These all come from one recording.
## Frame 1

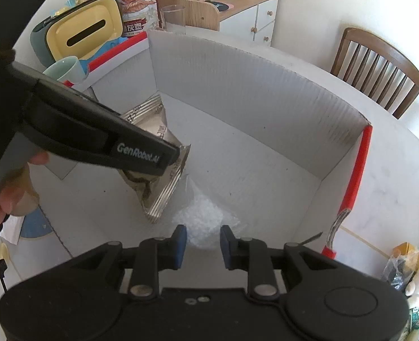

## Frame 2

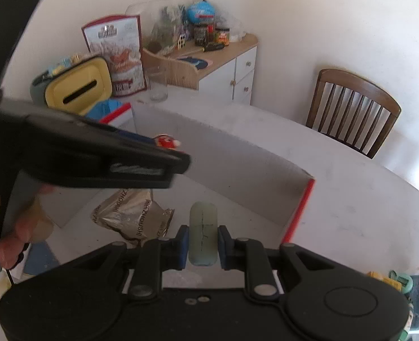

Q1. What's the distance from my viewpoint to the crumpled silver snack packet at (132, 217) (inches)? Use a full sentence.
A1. From the lens, the crumpled silver snack packet at (132, 217) is about 9.0 inches away.

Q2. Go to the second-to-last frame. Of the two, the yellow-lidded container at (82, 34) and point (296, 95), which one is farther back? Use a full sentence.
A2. Between the yellow-lidded container at (82, 34) and point (296, 95), the greater distance from the camera belongs to the yellow-lidded container at (82, 34).

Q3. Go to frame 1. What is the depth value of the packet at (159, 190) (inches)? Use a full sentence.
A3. The estimated depth of the packet at (159, 190) from the camera is 7.7 inches.

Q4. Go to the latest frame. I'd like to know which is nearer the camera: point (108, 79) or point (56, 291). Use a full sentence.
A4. Between point (108, 79) and point (56, 291), the one closer to the camera is point (56, 291).

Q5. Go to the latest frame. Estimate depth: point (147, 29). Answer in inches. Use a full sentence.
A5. The range from the camera to point (147, 29) is 23.5 inches.

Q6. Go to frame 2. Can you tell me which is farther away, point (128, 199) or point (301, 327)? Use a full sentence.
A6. As for point (128, 199) and point (301, 327), the farther away is point (128, 199).

